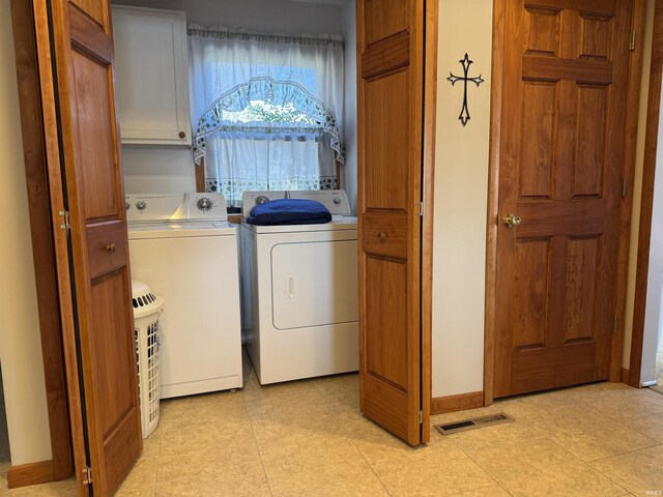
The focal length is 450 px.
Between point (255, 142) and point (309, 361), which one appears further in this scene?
point (255, 142)

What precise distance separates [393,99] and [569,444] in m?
1.61

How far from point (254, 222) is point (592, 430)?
6.30 feet

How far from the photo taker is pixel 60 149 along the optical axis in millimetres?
1395

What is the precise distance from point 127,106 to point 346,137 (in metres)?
1.49

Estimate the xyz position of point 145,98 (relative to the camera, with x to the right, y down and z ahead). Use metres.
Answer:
(-1.10, -0.88, 2.63)

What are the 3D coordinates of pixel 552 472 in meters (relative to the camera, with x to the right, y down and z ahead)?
(0.83, 0.84, 1.68)

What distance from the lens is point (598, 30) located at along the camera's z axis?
2230 millimetres

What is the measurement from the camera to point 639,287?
2350 millimetres

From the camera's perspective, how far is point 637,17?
225 centimetres

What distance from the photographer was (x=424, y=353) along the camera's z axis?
5.92ft

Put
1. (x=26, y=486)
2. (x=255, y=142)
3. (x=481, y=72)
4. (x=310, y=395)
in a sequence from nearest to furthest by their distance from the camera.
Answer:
(x=26, y=486), (x=481, y=72), (x=310, y=395), (x=255, y=142)

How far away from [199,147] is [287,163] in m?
0.62

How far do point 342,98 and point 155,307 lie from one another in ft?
6.87

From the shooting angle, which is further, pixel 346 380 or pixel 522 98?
pixel 346 380

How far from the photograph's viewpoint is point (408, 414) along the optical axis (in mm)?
1844

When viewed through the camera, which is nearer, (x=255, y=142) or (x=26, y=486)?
(x=26, y=486)

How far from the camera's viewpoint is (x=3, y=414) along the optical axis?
2.30m

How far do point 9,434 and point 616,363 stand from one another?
2889mm

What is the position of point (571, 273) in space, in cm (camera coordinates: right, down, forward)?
(127, 13, 236)

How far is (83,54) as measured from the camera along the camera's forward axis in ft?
4.72

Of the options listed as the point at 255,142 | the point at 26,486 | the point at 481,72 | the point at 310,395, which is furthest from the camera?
the point at 255,142

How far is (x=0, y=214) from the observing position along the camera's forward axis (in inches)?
61.5
